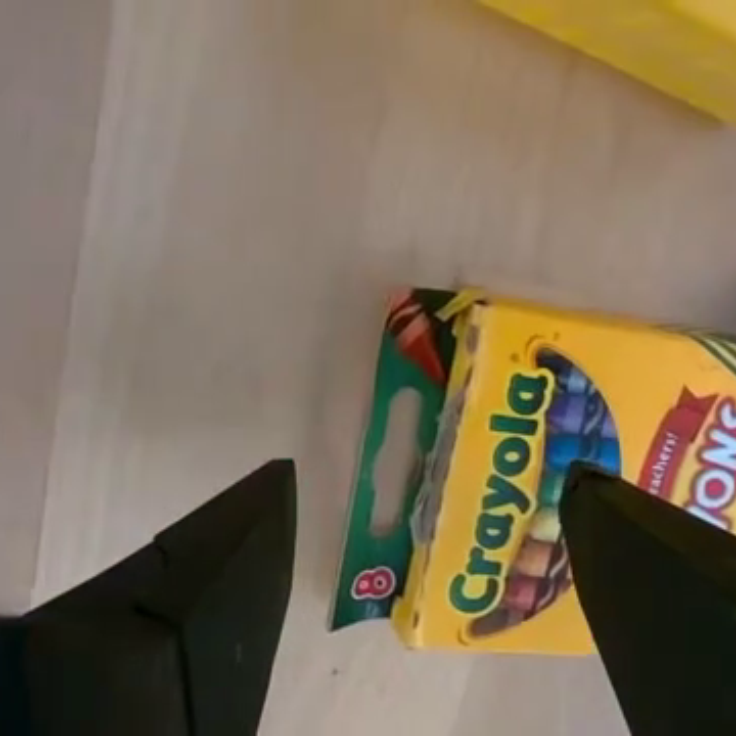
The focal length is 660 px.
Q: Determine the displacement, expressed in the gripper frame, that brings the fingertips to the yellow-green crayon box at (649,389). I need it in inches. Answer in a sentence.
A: Along the gripper's own axes, the yellow-green crayon box at (649,389) is offset from the fingertips by 2 inches to the right, 0 inches up and 1 inch forward.
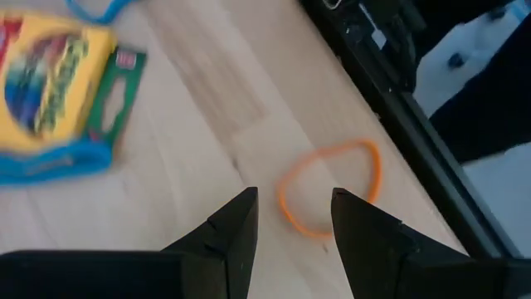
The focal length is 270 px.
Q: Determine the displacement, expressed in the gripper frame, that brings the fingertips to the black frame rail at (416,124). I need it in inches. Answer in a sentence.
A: Along the gripper's own axes, the black frame rail at (416,124) is offset from the fingertips by 3 inches to the right, 0 inches up and 3 inches forward.
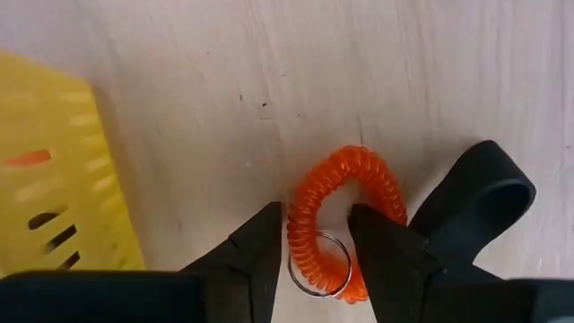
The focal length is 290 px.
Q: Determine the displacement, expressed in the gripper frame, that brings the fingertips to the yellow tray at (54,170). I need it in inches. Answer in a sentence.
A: Along the gripper's own axes, the yellow tray at (54,170) is offset from the fingertips by 3 inches to the left, 1 inch up and 1 inch back.
